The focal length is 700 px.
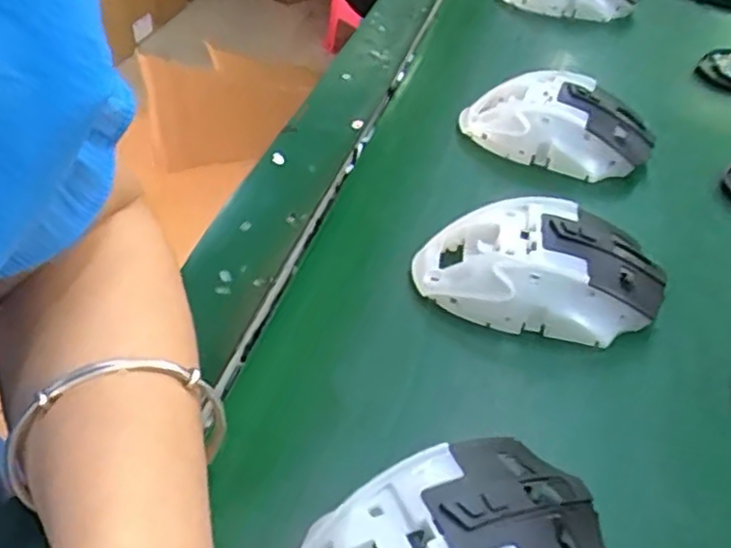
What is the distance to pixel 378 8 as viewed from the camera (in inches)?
22.39

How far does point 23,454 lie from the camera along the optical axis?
0.727 ft

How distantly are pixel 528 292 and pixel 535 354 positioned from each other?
0.03 m

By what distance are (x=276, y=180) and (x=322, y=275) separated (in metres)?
0.08

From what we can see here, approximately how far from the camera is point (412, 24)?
556 mm

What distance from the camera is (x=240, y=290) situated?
335 millimetres

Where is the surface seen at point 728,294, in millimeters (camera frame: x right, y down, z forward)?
(178, 10, 341)

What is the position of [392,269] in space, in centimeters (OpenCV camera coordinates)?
(1.4, -0.2, 35.8)

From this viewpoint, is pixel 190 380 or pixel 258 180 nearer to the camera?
pixel 190 380

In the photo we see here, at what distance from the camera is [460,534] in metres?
0.21

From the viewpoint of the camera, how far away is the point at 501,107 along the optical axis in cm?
42.9

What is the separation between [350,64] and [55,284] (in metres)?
0.30

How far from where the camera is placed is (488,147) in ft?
1.41

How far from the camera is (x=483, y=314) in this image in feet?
1.06

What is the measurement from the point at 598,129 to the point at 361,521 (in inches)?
10.93

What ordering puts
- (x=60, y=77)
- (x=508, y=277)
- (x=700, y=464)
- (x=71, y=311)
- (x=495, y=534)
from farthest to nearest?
(x=508, y=277) > (x=700, y=464) > (x=71, y=311) > (x=495, y=534) > (x=60, y=77)

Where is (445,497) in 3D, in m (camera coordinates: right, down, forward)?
(0.025, 0.071, 0.220)

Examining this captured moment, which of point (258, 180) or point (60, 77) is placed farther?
point (258, 180)

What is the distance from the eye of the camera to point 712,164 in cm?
42.9

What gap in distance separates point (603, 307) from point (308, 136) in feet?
0.68

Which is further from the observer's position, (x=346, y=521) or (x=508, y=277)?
(x=508, y=277)

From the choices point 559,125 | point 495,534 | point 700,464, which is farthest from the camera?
point 559,125
